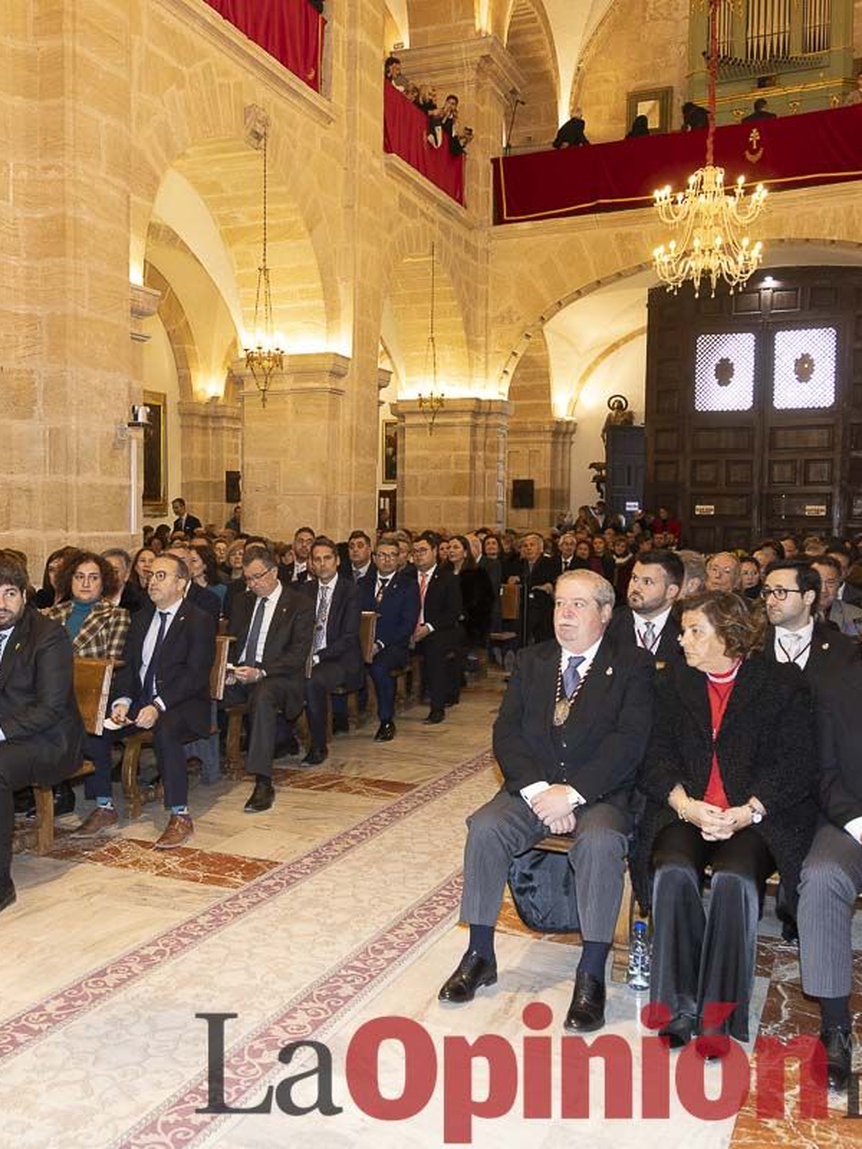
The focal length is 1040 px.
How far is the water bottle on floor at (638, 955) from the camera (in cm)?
350.6
